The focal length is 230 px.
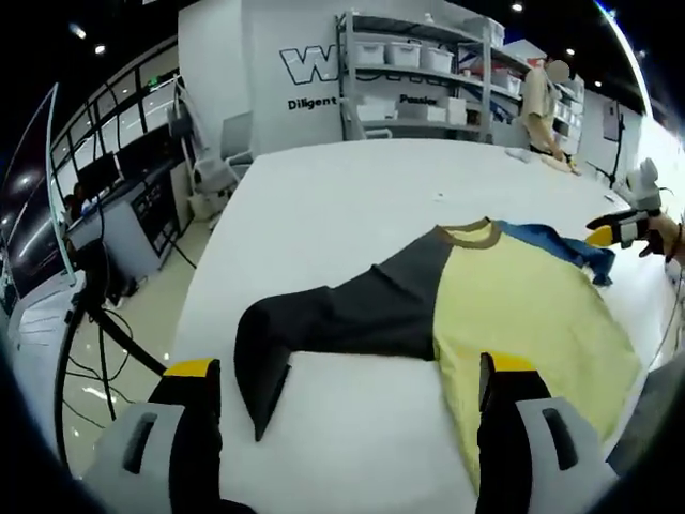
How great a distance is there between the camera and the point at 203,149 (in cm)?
169.2

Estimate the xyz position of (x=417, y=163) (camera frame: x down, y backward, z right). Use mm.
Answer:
(-284, -624, 213)

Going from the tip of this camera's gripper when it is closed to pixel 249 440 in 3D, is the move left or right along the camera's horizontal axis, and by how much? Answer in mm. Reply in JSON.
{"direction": "left", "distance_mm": 84}

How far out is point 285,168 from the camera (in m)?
0.653

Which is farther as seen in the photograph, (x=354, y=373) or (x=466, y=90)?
(x=466, y=90)

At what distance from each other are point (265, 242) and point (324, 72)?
2.441 meters

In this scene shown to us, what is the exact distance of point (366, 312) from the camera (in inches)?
9.15

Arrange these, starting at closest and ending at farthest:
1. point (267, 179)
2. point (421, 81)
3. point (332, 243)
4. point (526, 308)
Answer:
point (526, 308), point (332, 243), point (267, 179), point (421, 81)

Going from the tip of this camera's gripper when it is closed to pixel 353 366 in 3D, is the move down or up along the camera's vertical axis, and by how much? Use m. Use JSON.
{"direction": "down", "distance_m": 0.053}

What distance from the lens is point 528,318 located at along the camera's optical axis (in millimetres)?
206

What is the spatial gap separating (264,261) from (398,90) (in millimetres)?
2723

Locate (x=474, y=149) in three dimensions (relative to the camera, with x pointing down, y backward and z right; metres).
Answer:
(-0.489, -0.831, 0.577)

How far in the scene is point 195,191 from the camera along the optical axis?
1.755m

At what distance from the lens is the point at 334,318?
225 mm

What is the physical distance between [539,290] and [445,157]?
602 mm

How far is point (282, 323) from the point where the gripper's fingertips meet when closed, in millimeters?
95

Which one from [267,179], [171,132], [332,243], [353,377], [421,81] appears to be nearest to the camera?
[353,377]

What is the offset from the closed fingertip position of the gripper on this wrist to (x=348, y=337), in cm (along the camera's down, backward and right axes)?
(2.8, -8.7, 0.3)

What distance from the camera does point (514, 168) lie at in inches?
25.75

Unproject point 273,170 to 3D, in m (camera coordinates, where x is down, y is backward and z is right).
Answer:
(-0.269, -0.647, -0.231)

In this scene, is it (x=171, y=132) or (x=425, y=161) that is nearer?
(x=425, y=161)

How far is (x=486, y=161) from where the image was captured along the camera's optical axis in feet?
2.281

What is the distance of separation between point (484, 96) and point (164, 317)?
11.364ft

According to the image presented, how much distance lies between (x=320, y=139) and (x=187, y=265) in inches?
73.52

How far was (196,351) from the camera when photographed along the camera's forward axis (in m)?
0.205

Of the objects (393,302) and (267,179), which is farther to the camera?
(267,179)

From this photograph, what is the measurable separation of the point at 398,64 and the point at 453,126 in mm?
859
